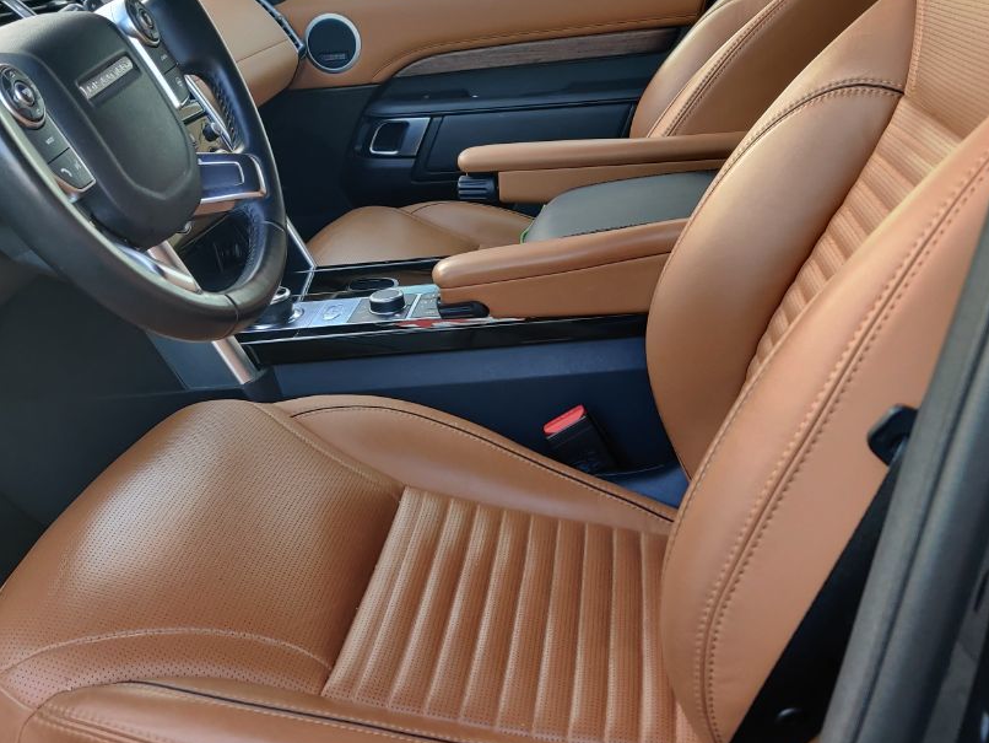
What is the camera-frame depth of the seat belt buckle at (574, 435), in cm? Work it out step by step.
Edge pixels: (566, 410), (602, 474)
Real size across the line of sight ≈ 6.8 cm
Size in the image = √((602 − 566)² + (474 − 410)²) = 73 px
Focal length ≈ 1230 px
Depth = focal length × real size / size in the image = 1230 × 6.8 / 73 = 114.6 cm
